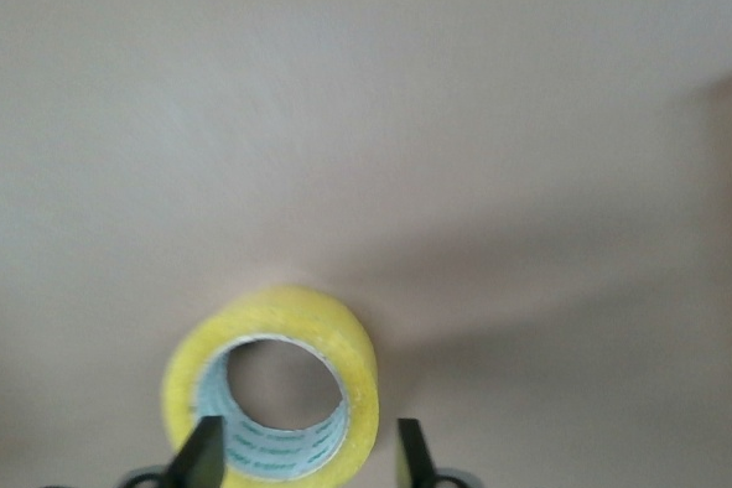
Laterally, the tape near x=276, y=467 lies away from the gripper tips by 0.9 in to the left.
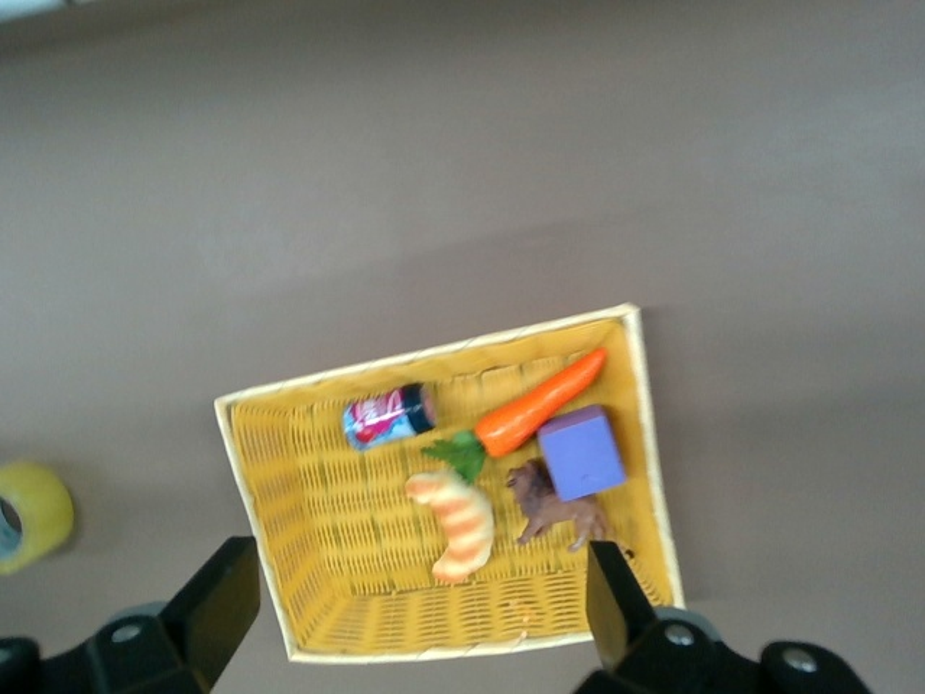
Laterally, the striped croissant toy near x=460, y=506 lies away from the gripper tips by 0.3 in to the right.
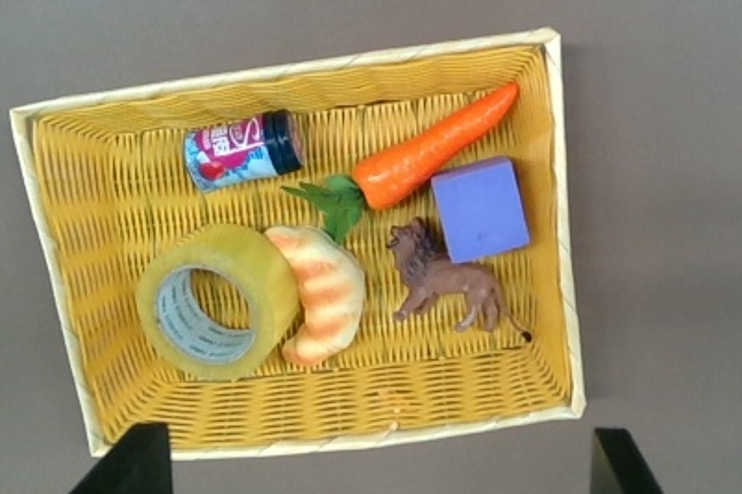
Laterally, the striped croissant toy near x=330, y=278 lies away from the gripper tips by 2.6 in to the left.
